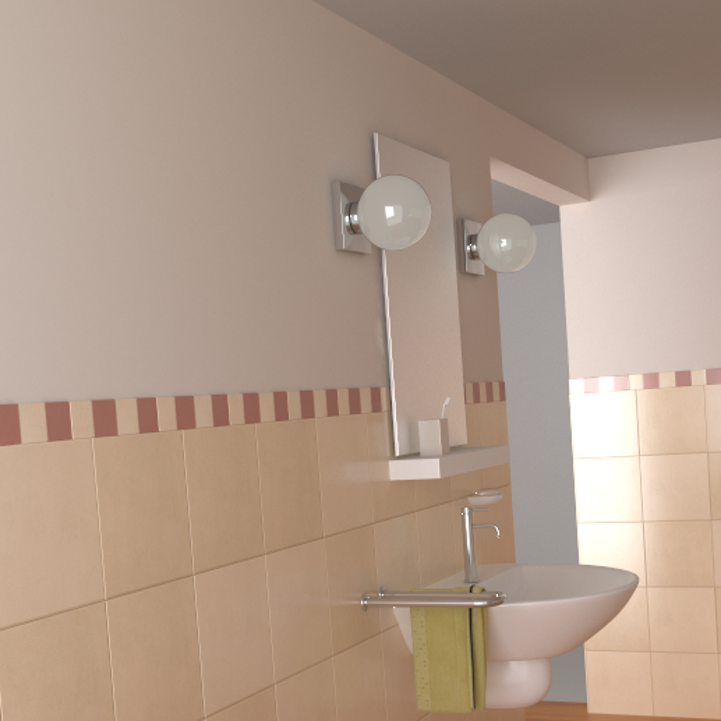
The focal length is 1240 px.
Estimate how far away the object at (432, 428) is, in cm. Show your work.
Opposite edges: (447, 396), (447, 453)
Real size ≈ 14.5 cm
Apparent size = 453 - 396 = 57 px
Distance from the camera = focal length × real size / apparent size = 1240 × 14.5 / 57 = 315.4 cm
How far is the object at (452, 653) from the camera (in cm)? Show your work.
Opposite edges: (447, 608), (447, 712)
Real size ≈ 24.8 cm
Apparent size = 712 - 608 = 104 px
Distance from the camera = focal length × real size / apparent size = 1240 × 24.8 / 104 = 295.7 cm
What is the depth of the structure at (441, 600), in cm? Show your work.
Opposite edges: (361, 599), (505, 597)
Real size ≈ 33.8 cm
Apparent size = √((505 - 361)² + (599 - 597)²) = 144 px
Distance from the camera = focal length × real size / apparent size = 1240 × 33.8 / 144 = 291.1 cm
